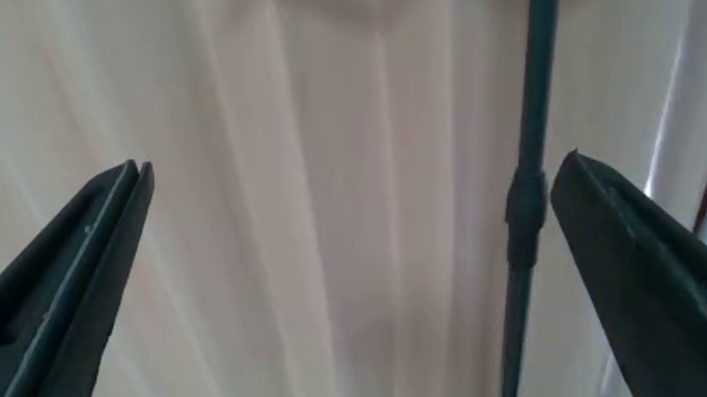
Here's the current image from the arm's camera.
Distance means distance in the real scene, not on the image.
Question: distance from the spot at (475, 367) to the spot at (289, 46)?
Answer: Roughly 23.7 inches in a straight line.

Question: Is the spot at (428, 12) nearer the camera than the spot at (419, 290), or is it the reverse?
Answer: The spot at (428, 12) is nearer the lens.

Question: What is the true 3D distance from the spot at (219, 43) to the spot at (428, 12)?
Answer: Around 9.4 inches, point to point.

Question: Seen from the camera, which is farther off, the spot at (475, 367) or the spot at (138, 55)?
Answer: It's the spot at (475, 367).

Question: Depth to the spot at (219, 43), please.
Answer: Close to 25.4 inches.

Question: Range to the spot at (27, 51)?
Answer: Estimated at 26.4 inches.

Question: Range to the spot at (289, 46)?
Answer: Approximately 23.8 inches.

